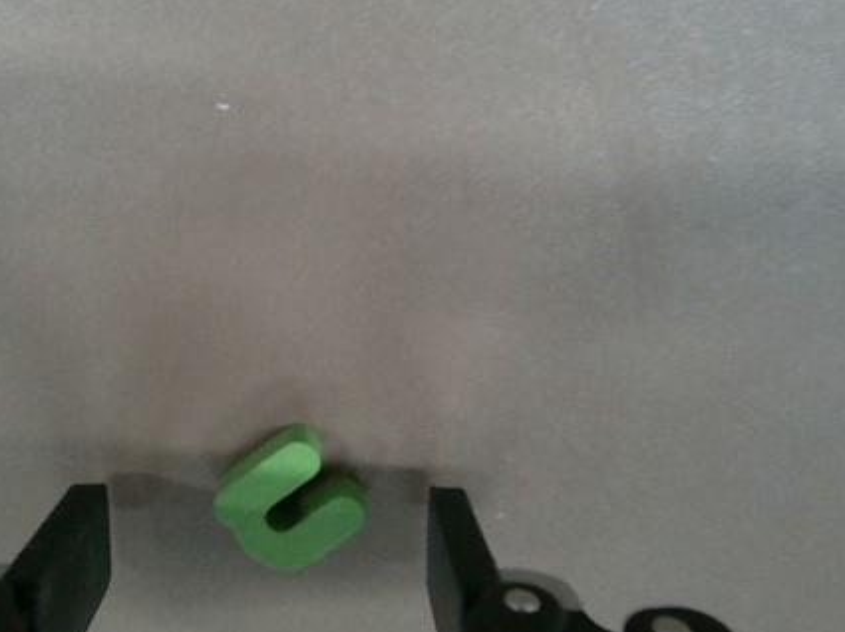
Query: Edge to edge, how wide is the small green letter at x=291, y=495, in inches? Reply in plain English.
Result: The real width of the small green letter at x=291, y=495 is roughly 0.9 inches.
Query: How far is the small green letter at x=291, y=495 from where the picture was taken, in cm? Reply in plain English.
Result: The camera is separated from the small green letter at x=291, y=495 by 15.7 centimeters.
